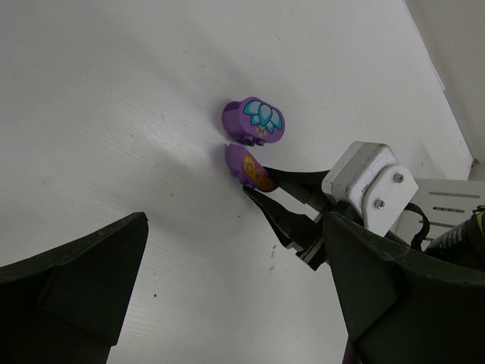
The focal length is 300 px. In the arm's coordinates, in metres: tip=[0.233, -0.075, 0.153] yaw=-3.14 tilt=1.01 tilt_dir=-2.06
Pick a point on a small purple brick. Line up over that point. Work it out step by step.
Small purple brick: pixel (253, 121)
Going straight down, the gripper lands at: (140, 198)
Offset right in the image ≈ 0.102 m
Offset up in the image ≈ 0.073 m
Image right, in the arm's axes = (cos(yaw), sin(yaw)) = (cos(-3.14), sin(-3.14)) = (-1.000, -0.002)
Image up, in the arm's axes = (-sin(yaw), cos(yaw)) = (0.002, -1.000)
Move = offset right × image right + offset up × image up = 0.102 × (-1.000, -0.002) + 0.073 × (0.002, -1.000) = (-0.102, -0.073) m
New position = tip + move = (0.233, -0.075) + (-0.102, -0.073) = (0.131, -0.148) m
Distance to move = √((-0.102)² + (-0.073)²) = 0.125 m
Lined up already (within 0.02 m)? 0.125 ≥ 0.02, so no
